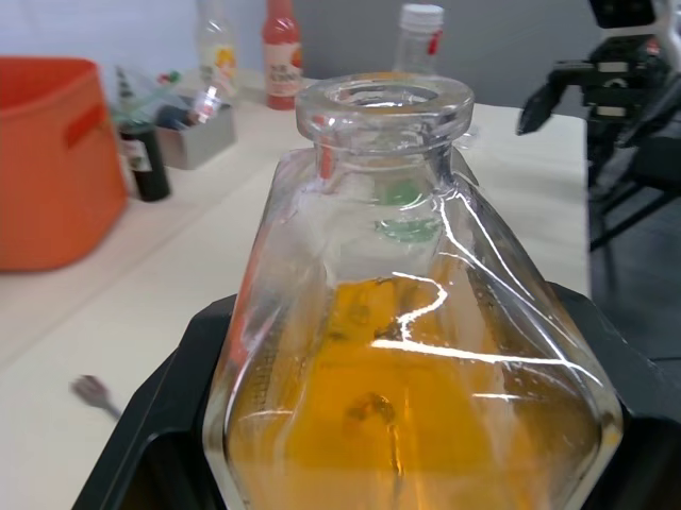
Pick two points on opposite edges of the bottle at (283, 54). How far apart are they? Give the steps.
Real size ≈ 6.1 cm
Edges: (264, 56), (302, 53)
Apparent size = √((302 - 264)² + (56 - 53)²) = 38 px
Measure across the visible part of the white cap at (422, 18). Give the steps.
Real size ≈ 4.2 cm
Edges: (401, 17), (443, 19)
Apparent size = √((443 - 401)² + (19 - 17)²) = 42 px
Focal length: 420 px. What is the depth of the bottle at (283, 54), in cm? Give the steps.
Distance = focal length × real size / apparent size = 420 × 6.1 / 38 = 67.4 cm
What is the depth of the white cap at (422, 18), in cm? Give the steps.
Distance = focal length × real size / apparent size = 420 × 4.2 / 42 = 42.0 cm
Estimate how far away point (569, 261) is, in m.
0.392
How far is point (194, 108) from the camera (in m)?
0.547
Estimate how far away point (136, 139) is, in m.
0.434
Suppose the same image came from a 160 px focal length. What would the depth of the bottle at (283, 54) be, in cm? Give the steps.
Distance = focal length × real size / apparent size = 160 × 6.1 / 38 = 25.7 cm
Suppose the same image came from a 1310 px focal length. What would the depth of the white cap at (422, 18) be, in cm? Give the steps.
Distance = focal length × real size / apparent size = 1310 × 4.2 / 42 = 131.0 cm
